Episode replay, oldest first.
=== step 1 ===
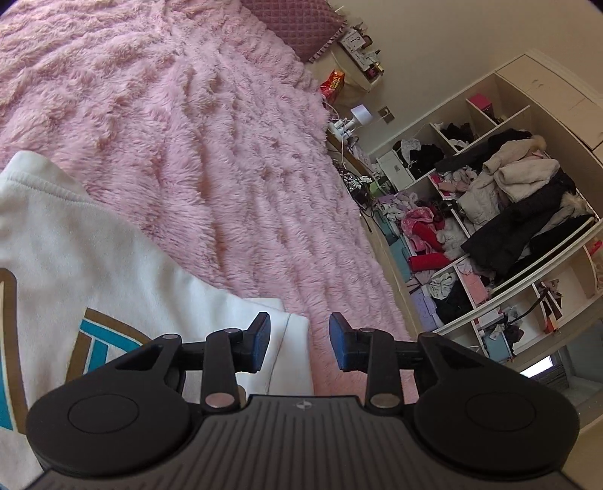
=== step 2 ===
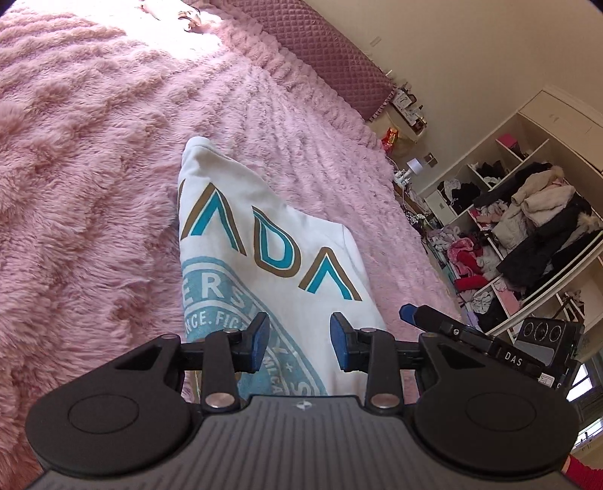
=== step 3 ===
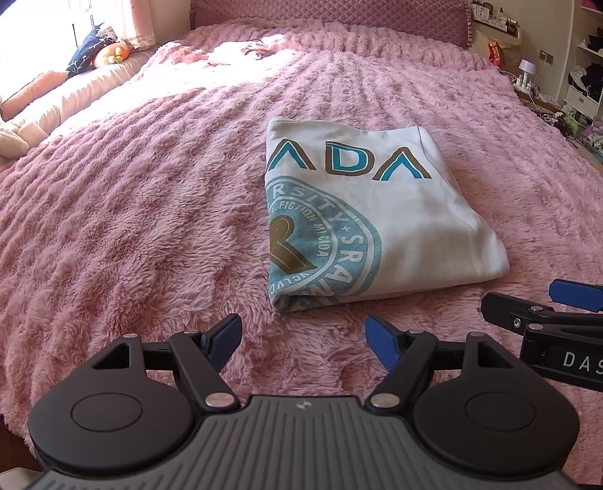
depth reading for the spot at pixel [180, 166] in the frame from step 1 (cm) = 28
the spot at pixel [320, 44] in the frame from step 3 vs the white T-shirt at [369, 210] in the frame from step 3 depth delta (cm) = 91
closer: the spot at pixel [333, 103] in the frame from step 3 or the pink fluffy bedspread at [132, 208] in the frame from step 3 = pink fluffy bedspread at [132, 208] in the frame from step 3
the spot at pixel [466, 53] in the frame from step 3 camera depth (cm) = 109
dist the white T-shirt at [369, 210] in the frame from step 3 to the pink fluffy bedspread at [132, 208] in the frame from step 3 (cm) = 31
